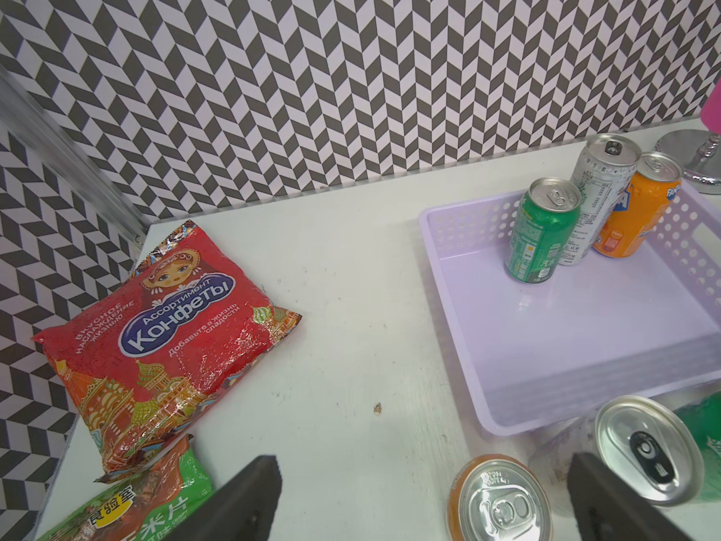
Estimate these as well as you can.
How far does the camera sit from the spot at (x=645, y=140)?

20.5 in.

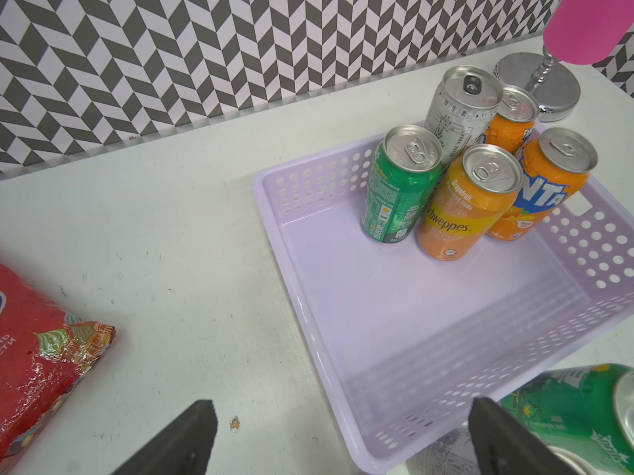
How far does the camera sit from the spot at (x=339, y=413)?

7.0 in.

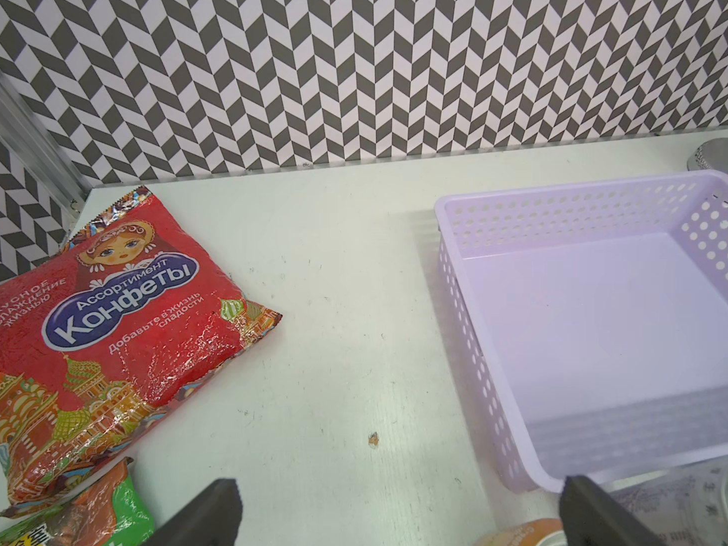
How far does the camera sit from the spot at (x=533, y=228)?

15.0 in.

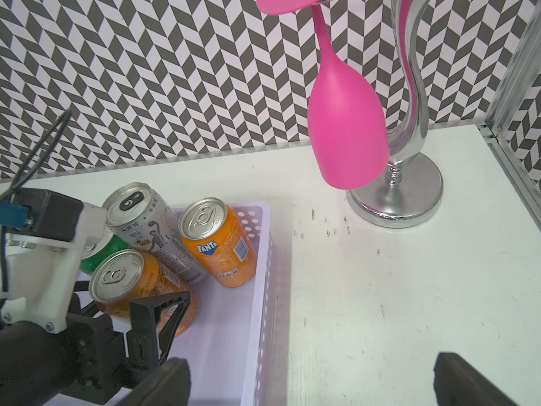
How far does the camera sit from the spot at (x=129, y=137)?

21.8 in.

